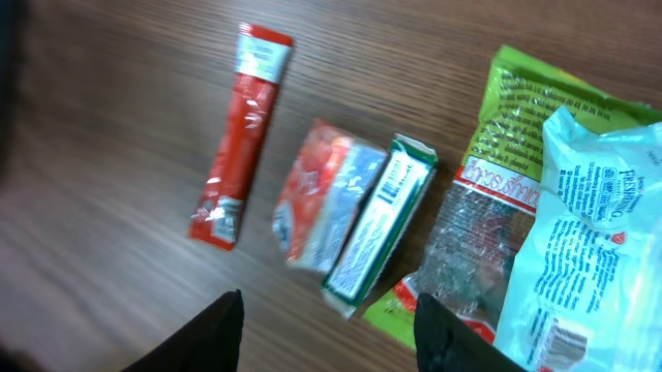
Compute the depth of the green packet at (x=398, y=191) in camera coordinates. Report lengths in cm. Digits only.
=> 17.2
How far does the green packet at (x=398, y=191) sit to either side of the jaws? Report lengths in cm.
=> right: 3.6
